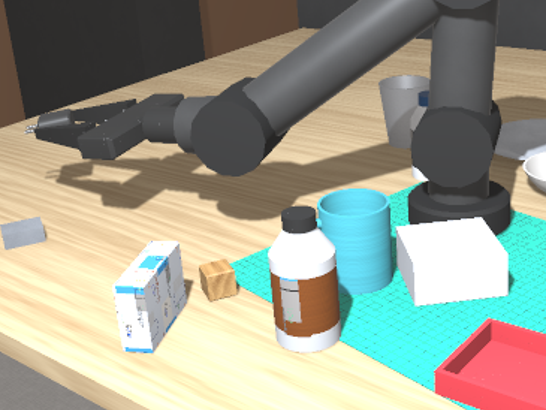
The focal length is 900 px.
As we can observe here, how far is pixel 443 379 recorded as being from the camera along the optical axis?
70.6 centimetres

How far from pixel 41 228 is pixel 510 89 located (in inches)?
31.49

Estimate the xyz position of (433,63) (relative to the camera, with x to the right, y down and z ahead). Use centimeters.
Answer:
(16.5, -14.6, 92.1)

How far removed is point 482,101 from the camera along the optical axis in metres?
0.92

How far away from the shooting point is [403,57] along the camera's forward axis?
169.9cm

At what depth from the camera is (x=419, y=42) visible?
70.80 inches

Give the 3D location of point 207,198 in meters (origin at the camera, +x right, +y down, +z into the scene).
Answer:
(-0.083, -0.009, 1.134)

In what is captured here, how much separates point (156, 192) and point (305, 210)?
1.432 feet

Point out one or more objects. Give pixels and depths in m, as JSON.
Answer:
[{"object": "plate", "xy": [542, 136], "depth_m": 1.221}]

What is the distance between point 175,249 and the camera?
85.5cm

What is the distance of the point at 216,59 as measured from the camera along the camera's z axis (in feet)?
5.96

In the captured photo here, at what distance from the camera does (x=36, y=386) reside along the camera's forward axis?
2.26m

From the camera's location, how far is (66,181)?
48.54 inches
